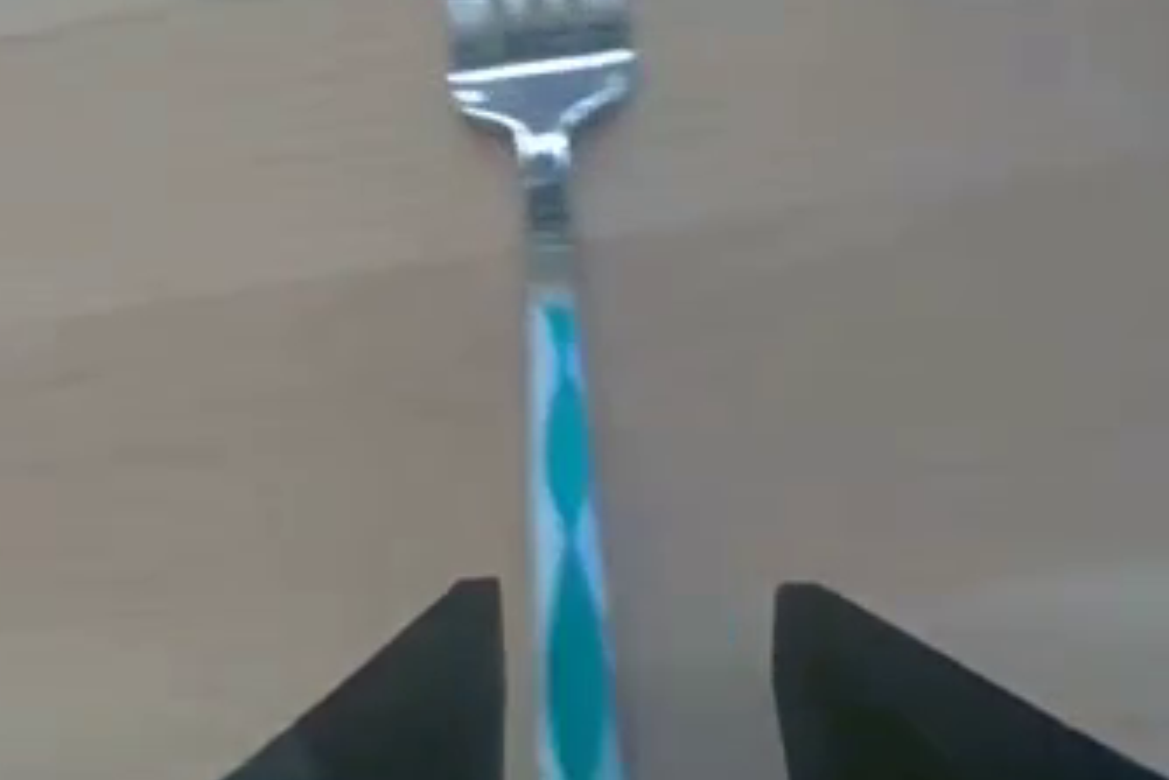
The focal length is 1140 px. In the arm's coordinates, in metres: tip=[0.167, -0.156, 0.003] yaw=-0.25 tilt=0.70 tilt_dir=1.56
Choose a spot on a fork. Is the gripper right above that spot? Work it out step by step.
Fork: pixel (551, 337)
Going straight down, the gripper lands at: (690, 670)
Error right in the image ≈ -0.016 m
Error up in the image ≈ 0.044 m
Image right, in the arm's axes = (cos(yaw), sin(yaw)) = (cos(-0.25), sin(-0.25)) = (0.969, -0.247)
Image up, in the arm's axes = (-sin(yaw), cos(yaw)) = (0.247, 0.969)
Move = error right × image right + error up × image up = -0.016 × (0.969, -0.247) + 0.044 × (0.247, 0.969) = (-0.005, 0.047) m
New position = tip + move = (0.167, -0.156) + (-0.005, 0.047) = (0.162, -0.109) m
Distance to move = √((-0.005)² + 0.047²) = 0.047 m
Lined up (within 0.02 m)? 0.047 ≥ 0.02, so no
